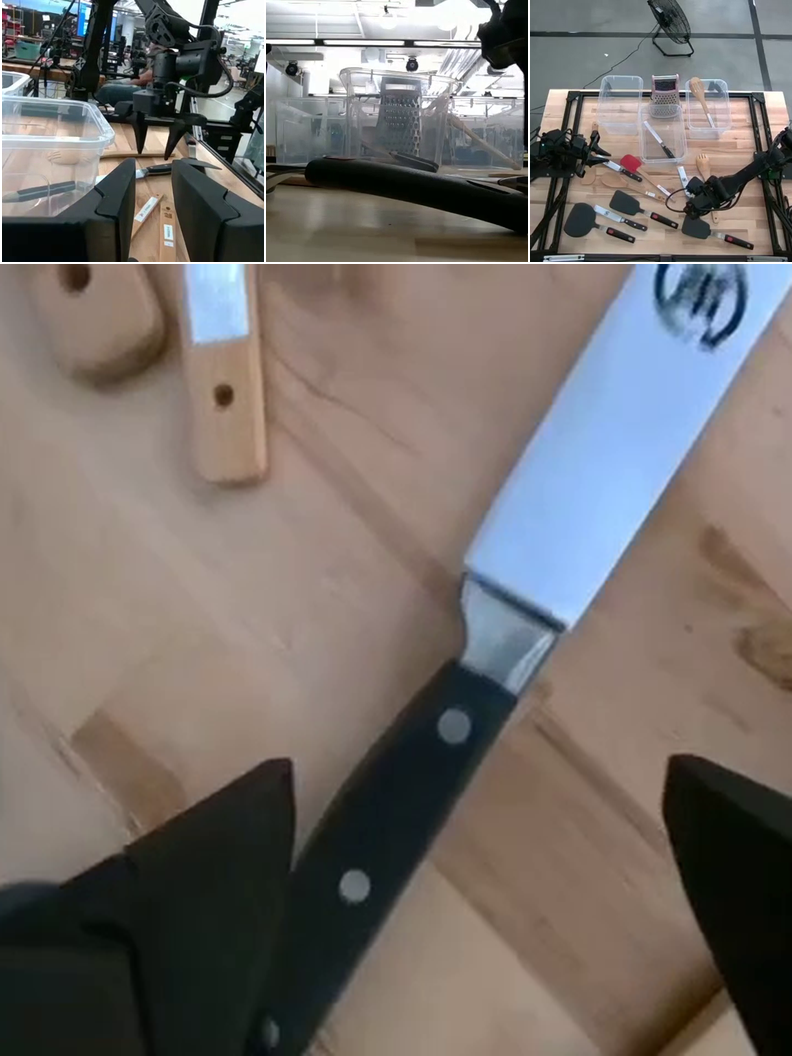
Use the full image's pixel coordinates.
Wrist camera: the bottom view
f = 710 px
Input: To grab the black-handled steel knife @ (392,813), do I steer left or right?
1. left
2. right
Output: 1. left
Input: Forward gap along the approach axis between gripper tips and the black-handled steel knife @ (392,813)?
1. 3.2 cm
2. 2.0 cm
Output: 2. 2.0 cm
